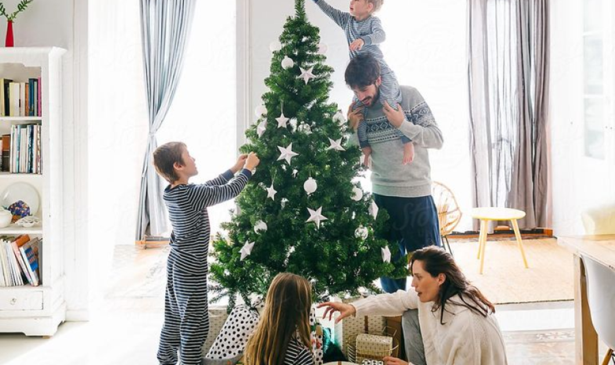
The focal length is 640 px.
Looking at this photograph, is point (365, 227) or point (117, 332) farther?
point (117, 332)

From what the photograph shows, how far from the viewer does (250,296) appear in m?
2.91

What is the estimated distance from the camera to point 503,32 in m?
5.42

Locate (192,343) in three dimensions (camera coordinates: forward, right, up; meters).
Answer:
(2.87, -0.52, -0.72)

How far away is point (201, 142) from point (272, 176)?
8.72 feet

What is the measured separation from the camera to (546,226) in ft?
18.5

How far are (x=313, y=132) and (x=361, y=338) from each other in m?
0.91

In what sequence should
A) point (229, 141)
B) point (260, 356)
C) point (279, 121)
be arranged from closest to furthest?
point (260, 356) → point (279, 121) → point (229, 141)

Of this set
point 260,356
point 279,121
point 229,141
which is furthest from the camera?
point 229,141

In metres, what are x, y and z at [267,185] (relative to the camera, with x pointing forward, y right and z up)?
(2.72, -0.17, -0.01)

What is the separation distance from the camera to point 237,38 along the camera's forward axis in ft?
12.2

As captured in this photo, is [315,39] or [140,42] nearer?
[315,39]

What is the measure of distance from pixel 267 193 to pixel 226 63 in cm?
280

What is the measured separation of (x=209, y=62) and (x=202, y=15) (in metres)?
0.37

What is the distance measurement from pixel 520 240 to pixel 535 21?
6.21 feet

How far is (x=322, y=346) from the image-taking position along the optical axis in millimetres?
2844

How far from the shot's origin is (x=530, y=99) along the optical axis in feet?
17.9

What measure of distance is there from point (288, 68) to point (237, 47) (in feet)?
3.81

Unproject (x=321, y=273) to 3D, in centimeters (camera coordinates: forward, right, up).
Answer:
(267, 6, -38)

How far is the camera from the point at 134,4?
16.8ft

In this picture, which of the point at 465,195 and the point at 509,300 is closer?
the point at 509,300

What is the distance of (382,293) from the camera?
2.74m

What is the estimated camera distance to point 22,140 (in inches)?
143
